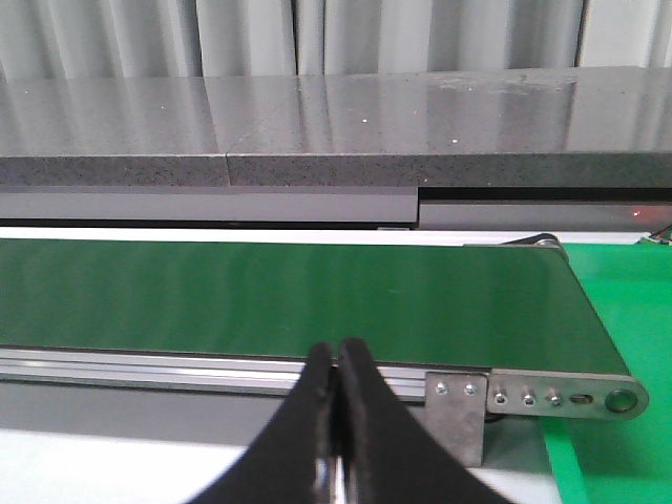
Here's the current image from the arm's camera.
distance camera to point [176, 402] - 0.37 m.
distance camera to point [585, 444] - 0.32 m.
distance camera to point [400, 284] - 0.37 m.
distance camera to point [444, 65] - 1.11 m.
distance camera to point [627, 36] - 1.04 m.
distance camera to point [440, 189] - 0.61 m.
